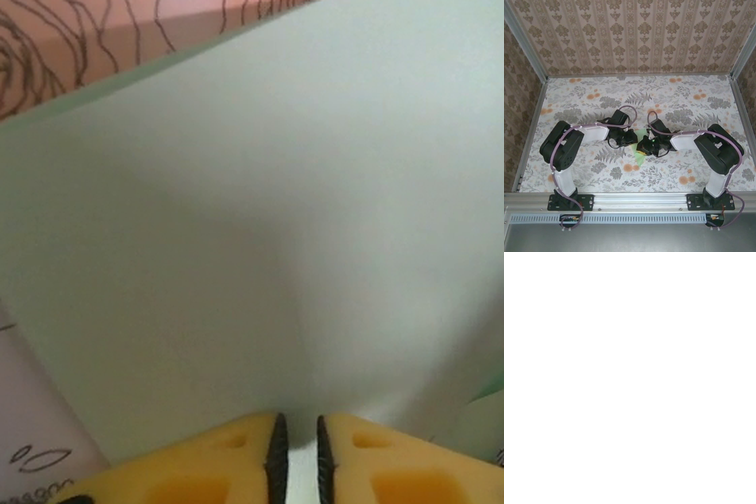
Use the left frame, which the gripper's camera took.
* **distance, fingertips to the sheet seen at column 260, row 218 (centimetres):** 4.2
